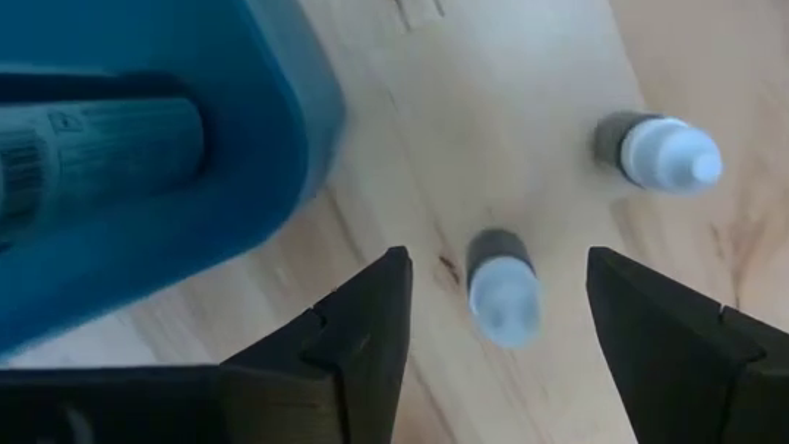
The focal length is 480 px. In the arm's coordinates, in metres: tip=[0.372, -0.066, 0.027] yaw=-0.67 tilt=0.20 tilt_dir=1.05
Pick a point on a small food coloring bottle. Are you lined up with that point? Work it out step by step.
Small food coloring bottle: pixel (501, 287)
Going straight down, the gripper lands at: (499, 255)
Gap right in the picture ≈ 0.000 m
Gap up in the picture ≈ -0.006 m
Picture right, in the arm's axes = (cos(yaw), sin(yaw)) = (cos(-0.67), sin(-0.67)) = (0.784, -0.621)
Picture up, in the arm's axes = (-sin(yaw), cos(yaw)) = (0.621, 0.784)
Move = gap right * picture right + gap up * picture up = 0.000 * (0.784, -0.621) + (-0.006) * (0.621, 0.784) = (-0.004, -0.005) m
New position = tip + move = (0.372, -0.066) + (-0.004, -0.005) = (0.368, -0.071) m
Distance to move = sqrt((-0.004)^2 + (-0.005)^2) = 0.006 m
Lined up (within 0.02 m)? 0.006 < 0.02, so yes
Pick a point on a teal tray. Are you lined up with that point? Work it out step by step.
Teal tray: pixel (132, 35)
Going straight down, the gripper lands at: (499, 255)
Gap right in the picture ≈ -0.104 m
Gap up in the picture ≈ 0.055 m
Picture right, in the arm's axes = (cos(yaw), sin(yaw)) = (cos(-0.67), sin(-0.67)) = (0.784, -0.621)
Picture up, in the arm's axes = (-sin(yaw), cos(yaw)) = (0.621, 0.784)
Move = gap right * picture right + gap up * picture up = -0.104 * (0.784, -0.621) + 0.055 * (0.621, 0.784) = (-0.047, 0.108) m
New position = tip + move = (0.372, -0.066) + (-0.047, 0.108) = (0.325, 0.042) m
Distance to move = sqrt((-0.047)^2 + 0.108^2) = 0.118 m
Lined up (within 0.02 m)? 0.118 >= 0.02, so no
